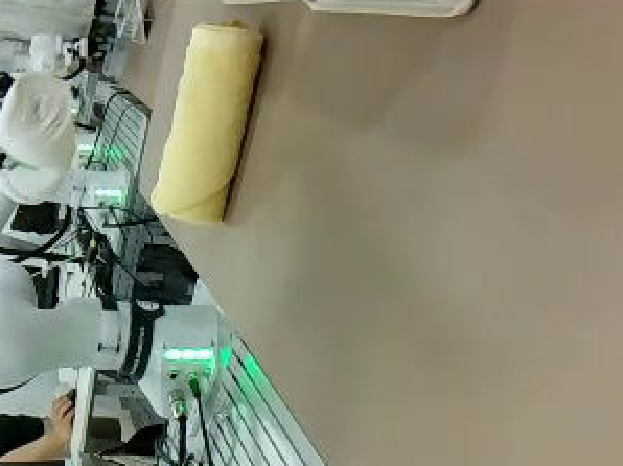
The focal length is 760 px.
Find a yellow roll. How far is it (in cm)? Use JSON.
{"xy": [216, 90], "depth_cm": 75.6}
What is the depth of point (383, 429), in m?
0.469
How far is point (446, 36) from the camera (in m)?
0.447
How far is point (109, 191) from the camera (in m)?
2.275
